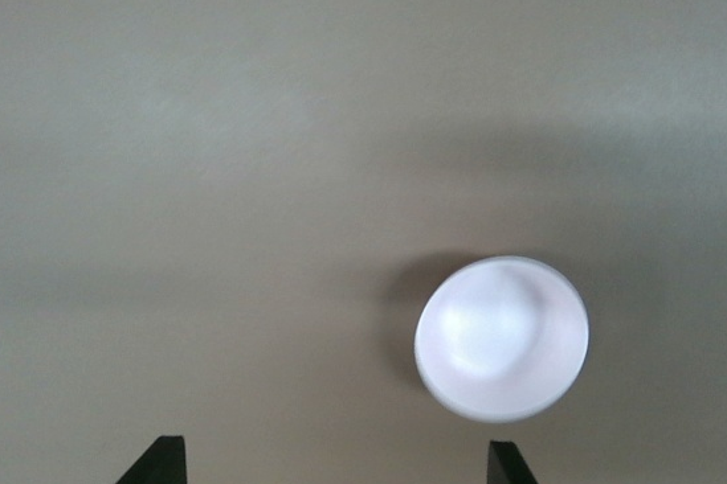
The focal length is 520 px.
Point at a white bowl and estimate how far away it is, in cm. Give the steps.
Location: (502, 332)
Edge pixels: (415, 339), (587, 339)
Size in the image = 587 - 415 = 172 px
Physical size ≈ 12.4 cm
Distance from the camera = focal length × physical size / size in the image = 520 × 12.4 / 172 = 37.5 cm
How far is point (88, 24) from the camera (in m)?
0.35
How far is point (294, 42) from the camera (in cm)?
35.1
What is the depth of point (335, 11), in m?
0.34
